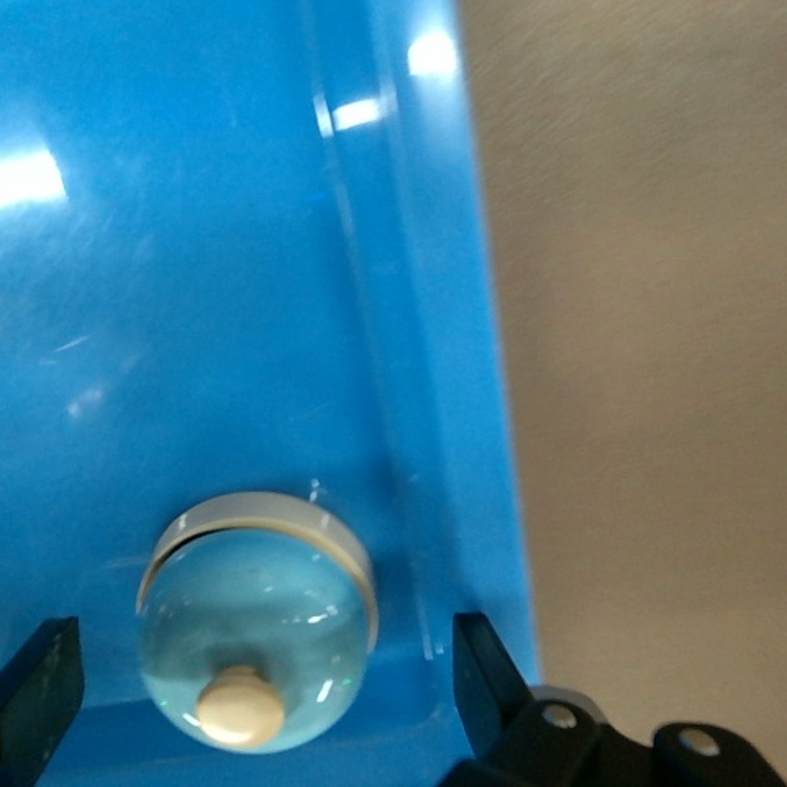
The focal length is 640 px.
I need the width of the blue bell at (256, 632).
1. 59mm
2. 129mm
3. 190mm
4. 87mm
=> 1.
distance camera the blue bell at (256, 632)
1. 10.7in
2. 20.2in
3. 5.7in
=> 3.
